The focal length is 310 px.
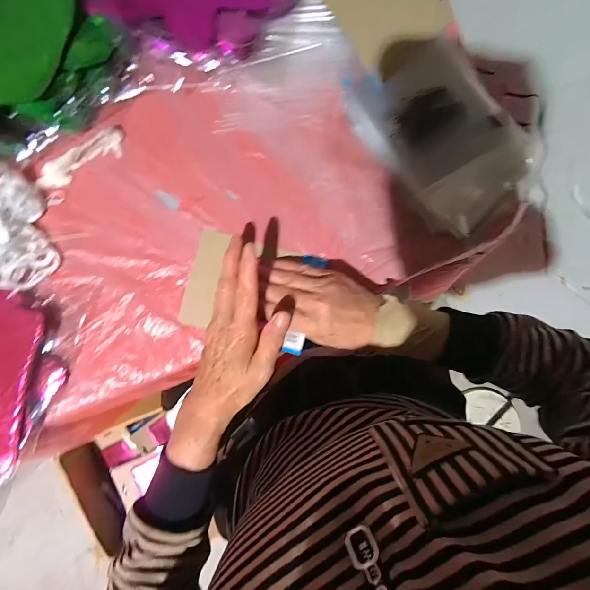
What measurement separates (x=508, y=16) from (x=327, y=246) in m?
0.747

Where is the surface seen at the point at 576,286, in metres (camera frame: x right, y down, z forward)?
(0.534, -0.016, 0.584)

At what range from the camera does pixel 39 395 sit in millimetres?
339

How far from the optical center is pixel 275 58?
1.119 feet

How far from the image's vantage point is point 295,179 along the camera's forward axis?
366 millimetres

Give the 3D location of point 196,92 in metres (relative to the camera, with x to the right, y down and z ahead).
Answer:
(-0.112, -0.229, 0.349)

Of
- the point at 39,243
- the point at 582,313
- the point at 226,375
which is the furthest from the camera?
the point at 582,313

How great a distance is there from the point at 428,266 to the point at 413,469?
0.795 ft

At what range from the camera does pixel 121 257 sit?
0.353m

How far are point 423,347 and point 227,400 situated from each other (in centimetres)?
21.0

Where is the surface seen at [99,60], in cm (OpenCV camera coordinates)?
(-19.9, -24.0, 31.5)

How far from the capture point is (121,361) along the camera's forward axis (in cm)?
35.5

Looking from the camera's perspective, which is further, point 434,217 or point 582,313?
point 582,313

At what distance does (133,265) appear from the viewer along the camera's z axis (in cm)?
35.3

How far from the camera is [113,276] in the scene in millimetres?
354

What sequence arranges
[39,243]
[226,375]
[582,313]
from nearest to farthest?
1. [226,375]
2. [39,243]
3. [582,313]

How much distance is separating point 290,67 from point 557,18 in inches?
23.90

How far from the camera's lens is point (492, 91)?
50.9cm

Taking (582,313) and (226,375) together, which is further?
(582,313)

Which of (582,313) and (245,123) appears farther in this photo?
(582,313)

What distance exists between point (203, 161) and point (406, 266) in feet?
0.889

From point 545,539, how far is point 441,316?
0.198m

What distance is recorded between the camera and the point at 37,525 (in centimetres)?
110.4
